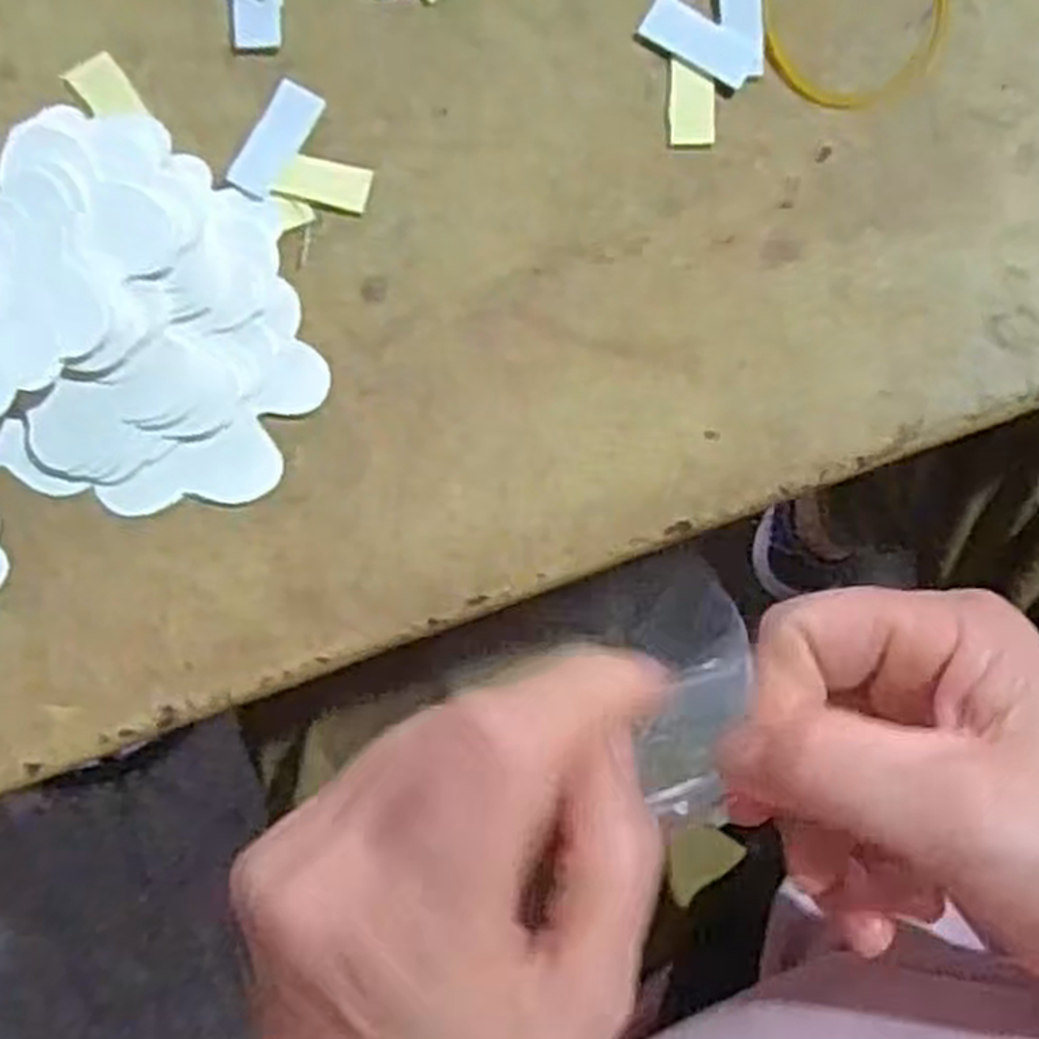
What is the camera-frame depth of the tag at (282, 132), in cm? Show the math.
Edge pixels: (307, 89), (244, 193)
Actual size across the view ≈ 2.9 cm
Size in pixels = √((307 − 244)² + (193 − 89)²) = 122 px
Focal length ≈ 1090 px
Distance = focal length × actual size ÷ size in pixels = 1090 × 2.9 ÷ 122 = 25.9 cm
